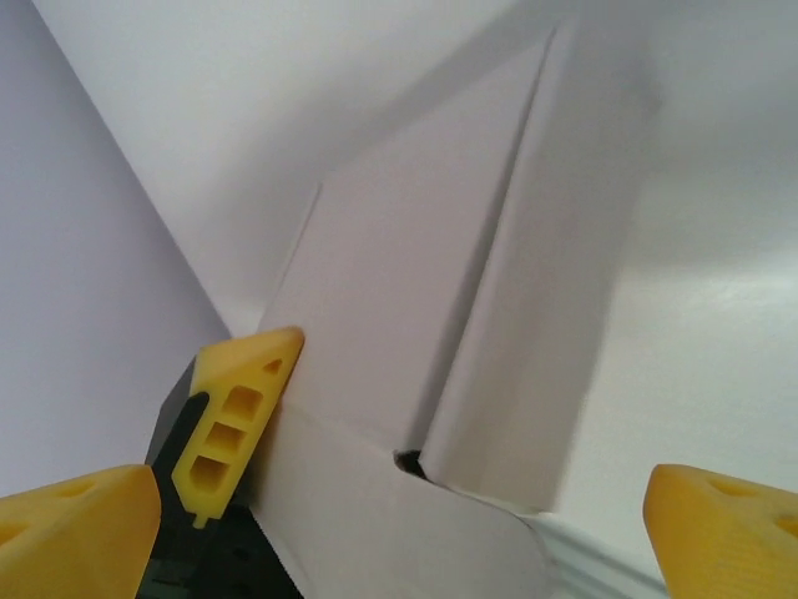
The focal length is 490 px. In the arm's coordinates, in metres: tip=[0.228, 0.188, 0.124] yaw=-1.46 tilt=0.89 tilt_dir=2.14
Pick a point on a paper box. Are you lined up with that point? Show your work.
Paper box: at (412, 287)
Going straight down, the gripper lands at: (669, 247)
Error right in the image: about -0.026 m
Error up in the image: about 0.017 m, after correcting for the viewing angle (in raw pixels, the point is below the landing spot)
Image right, in the arm's axes = (cos(yaw), sin(yaw)) = (cos(-1.46), sin(-1.46)) = (0.111, -0.994)
Image up, in the arm's axes = (-sin(yaw), cos(yaw)) = (0.994, 0.111)
Move = error right * image right + error up * image up = -0.026 * (0.111, -0.994) + 0.017 * (0.994, 0.111) = (0.014, 0.028) m
Target = tip + move = (0.228, 0.188) + (0.014, 0.028) = (0.242, 0.216) m
Length of the move = sqrt(0.014^2 + 0.028^2) = 0.031 m
Lined up (within 0.02 m)? 0.031 >= 0.02, so no
